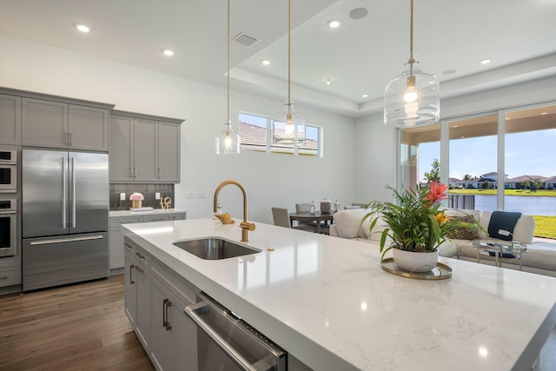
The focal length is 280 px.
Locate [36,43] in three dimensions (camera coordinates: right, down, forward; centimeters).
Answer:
(-324, -189, 375)

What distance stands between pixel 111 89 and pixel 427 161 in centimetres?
654

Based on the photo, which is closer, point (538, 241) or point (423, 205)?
point (423, 205)

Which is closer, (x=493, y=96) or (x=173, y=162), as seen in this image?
(x=173, y=162)

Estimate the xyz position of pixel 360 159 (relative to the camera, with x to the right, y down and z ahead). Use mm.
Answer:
(2322, -730, 7852)

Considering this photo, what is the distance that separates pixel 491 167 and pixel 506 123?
0.86m

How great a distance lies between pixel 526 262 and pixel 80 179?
5828mm

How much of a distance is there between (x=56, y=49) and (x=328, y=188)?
592 centimetres

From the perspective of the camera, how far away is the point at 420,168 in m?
6.77

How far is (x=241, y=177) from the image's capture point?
5648 mm

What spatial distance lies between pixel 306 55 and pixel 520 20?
2.78m

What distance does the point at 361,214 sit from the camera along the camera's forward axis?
162 inches

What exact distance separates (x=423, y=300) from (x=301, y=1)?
9.39 ft

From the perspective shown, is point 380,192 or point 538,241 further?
point 380,192

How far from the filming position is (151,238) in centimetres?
191

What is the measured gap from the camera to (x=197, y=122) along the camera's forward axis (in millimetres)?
5070

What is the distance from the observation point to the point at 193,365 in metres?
1.32

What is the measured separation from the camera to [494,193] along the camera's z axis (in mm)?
5531

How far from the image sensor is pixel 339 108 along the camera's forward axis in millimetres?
6922

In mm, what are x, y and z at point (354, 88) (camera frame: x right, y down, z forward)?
(1650, -2112, 6090)

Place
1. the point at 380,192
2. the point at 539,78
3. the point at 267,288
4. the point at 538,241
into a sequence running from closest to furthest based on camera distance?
the point at 267,288, the point at 538,241, the point at 539,78, the point at 380,192

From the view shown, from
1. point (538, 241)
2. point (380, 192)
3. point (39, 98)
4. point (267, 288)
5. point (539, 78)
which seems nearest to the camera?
point (267, 288)

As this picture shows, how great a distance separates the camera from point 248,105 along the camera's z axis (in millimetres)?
5797
